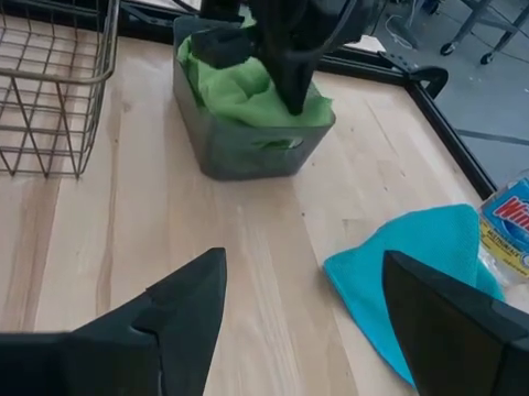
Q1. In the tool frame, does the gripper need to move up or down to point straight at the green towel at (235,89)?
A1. Go up.

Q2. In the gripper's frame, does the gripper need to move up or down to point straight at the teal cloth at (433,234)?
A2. Move down.

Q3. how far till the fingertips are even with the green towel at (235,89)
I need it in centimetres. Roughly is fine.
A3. Still 24 centimetres.

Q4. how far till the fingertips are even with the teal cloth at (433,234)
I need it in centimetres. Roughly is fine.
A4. Still 21 centimetres.

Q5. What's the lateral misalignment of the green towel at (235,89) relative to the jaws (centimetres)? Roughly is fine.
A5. It's 5 centimetres to the left.

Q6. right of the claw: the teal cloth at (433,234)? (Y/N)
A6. Y

